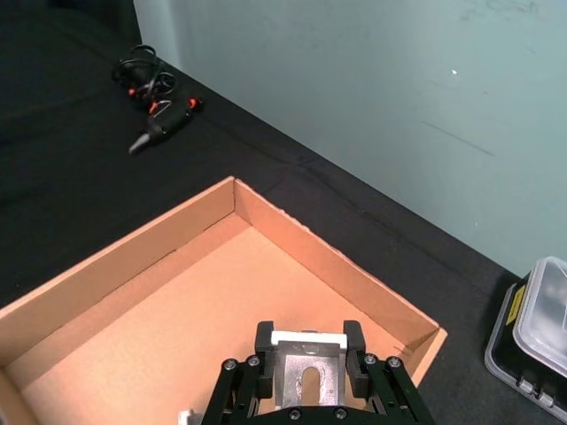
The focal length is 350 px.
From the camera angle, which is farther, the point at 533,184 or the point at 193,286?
the point at 533,184

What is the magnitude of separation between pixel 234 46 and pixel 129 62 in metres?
0.449

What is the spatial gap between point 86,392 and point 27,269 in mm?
112

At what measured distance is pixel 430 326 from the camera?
0.231 metres

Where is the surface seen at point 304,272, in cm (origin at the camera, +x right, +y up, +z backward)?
(1.8, -4.9, -28.8)

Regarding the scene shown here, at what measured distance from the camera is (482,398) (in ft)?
0.776

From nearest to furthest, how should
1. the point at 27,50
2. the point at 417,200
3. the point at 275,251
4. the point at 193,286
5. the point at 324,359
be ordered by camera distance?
the point at 324,359, the point at 193,286, the point at 275,251, the point at 27,50, the point at 417,200

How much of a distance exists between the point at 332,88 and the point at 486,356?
1.786ft

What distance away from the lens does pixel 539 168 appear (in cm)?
49.4

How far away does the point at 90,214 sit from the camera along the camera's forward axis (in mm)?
304

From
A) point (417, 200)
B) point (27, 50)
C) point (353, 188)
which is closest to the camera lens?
point (353, 188)

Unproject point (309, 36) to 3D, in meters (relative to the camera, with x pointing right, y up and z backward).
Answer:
(0.050, 0.329, -0.647)

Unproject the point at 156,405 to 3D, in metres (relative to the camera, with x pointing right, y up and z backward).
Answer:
(-0.077, -0.117, -0.210)

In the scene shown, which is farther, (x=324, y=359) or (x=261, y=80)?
(x=261, y=80)

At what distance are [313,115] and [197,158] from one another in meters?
0.425

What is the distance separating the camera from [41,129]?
375mm

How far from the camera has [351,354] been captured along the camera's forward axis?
146 millimetres

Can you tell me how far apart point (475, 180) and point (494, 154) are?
54mm

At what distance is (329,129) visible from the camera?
0.727 metres

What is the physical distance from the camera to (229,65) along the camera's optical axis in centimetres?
84.0

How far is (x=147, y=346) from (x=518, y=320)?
0.817ft

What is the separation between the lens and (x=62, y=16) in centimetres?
58.6

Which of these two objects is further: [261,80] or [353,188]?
[261,80]
